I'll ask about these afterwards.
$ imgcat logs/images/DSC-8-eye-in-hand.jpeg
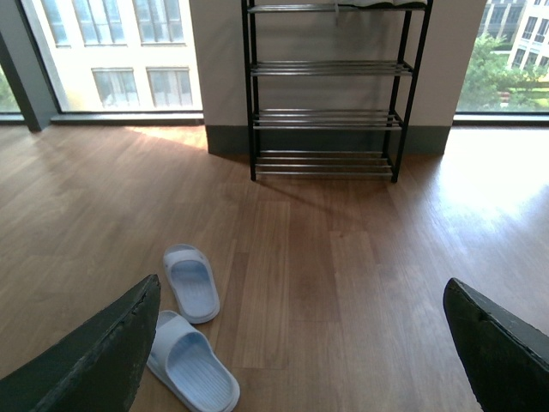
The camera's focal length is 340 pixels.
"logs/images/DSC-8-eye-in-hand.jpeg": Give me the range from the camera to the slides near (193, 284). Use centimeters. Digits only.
76.2
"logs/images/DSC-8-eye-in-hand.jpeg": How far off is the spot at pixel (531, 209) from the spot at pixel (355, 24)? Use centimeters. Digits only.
80.5
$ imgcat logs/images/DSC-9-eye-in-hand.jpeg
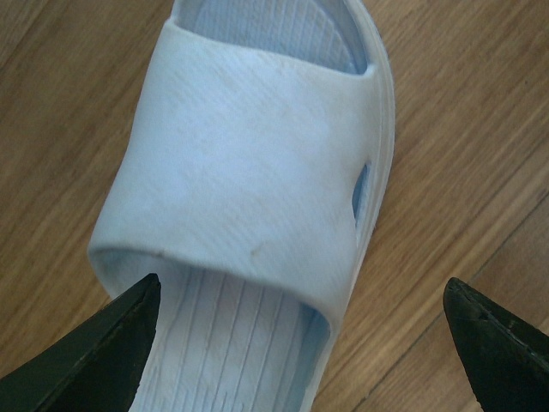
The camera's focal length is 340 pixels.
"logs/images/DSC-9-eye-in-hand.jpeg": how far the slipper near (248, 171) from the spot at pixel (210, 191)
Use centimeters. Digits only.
1.2
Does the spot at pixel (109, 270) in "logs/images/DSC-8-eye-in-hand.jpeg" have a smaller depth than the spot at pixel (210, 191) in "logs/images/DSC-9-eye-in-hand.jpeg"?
no
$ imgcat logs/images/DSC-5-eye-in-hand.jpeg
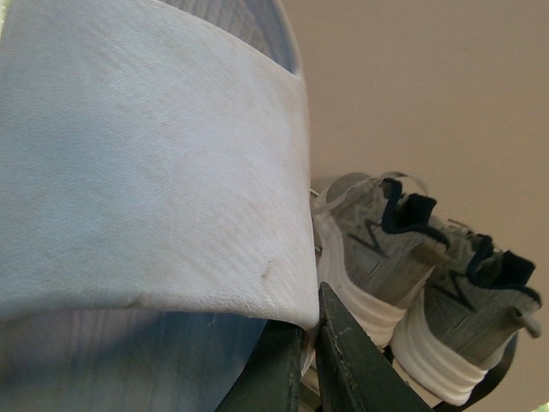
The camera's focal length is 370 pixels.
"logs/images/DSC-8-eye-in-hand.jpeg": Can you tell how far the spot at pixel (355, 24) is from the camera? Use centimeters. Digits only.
113.1
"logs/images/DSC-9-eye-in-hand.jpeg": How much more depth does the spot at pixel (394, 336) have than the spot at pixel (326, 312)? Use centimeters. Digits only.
4.0
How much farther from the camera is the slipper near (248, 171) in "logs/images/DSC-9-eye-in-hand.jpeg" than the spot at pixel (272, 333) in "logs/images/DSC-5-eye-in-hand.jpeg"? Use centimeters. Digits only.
2.1
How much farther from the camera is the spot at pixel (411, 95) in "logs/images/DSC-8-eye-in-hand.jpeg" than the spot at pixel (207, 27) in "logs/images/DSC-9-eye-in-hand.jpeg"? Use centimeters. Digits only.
98.6
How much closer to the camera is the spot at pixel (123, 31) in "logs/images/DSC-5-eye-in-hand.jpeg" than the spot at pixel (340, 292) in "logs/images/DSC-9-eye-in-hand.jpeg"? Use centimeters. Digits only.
3.5
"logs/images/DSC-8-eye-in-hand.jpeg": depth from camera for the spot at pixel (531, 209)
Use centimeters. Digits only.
101.8
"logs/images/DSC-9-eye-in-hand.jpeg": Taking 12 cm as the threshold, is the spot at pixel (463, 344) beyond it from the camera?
no
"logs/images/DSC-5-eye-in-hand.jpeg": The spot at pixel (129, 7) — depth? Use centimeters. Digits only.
7.2
